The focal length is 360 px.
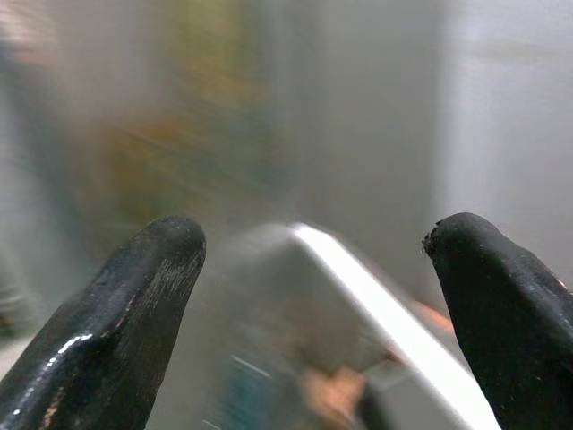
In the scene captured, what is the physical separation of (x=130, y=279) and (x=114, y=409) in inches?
0.86

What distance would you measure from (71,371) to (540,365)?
3.03 inches

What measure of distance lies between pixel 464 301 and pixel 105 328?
7.6 centimetres

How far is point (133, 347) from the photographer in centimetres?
6.3

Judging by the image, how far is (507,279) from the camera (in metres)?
0.069

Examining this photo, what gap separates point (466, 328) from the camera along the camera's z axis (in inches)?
3.30

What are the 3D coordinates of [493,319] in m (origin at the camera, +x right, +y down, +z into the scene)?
(0.042, 0.022, 0.073)

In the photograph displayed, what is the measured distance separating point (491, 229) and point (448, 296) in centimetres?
2.1

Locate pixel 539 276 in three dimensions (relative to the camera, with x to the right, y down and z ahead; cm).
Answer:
(4.8, 1.2, 6.7)

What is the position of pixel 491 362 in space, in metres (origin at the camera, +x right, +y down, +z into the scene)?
(0.043, 0.032, 0.075)

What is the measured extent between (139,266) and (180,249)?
0.056 ft

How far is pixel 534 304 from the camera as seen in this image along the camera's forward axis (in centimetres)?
6.2

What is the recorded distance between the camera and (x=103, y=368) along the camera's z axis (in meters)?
0.058

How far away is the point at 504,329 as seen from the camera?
0.229ft

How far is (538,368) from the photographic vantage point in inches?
2.43

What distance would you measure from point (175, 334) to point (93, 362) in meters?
0.030

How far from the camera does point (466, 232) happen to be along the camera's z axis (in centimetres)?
8.6

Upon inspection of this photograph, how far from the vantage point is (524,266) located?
0.070 metres
